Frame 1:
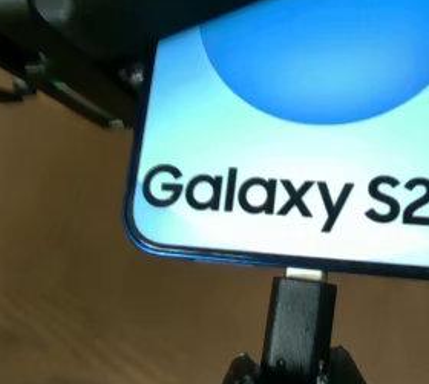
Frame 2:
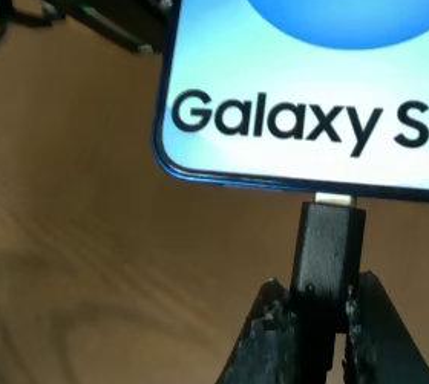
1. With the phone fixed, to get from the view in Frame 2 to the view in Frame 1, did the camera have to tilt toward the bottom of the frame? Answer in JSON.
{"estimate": "no"}
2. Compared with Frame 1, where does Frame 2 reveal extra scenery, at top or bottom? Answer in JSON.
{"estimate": "bottom"}
